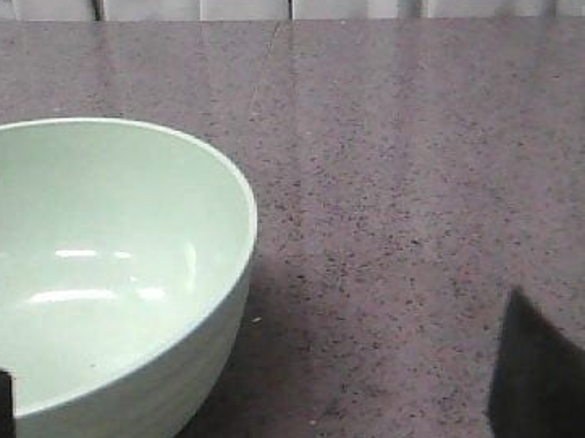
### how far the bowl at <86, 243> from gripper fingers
30.6 cm

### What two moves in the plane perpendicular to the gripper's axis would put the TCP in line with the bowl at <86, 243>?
left by 8.0 cm, down by 11.1 cm

